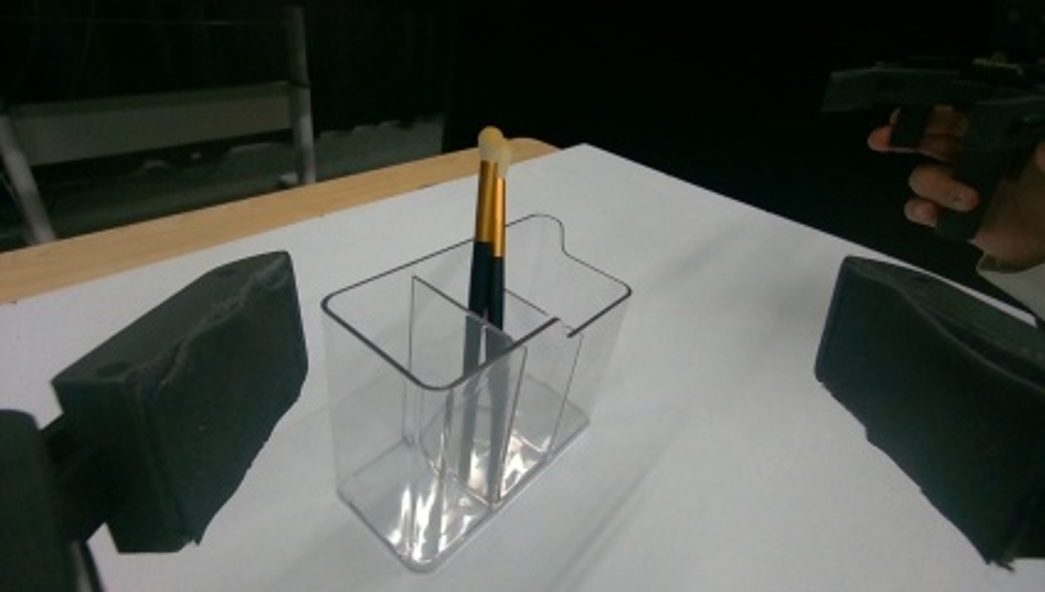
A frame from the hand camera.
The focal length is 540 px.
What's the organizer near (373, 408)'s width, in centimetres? about 14.5 cm
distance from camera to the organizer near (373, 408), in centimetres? about 17.8 cm
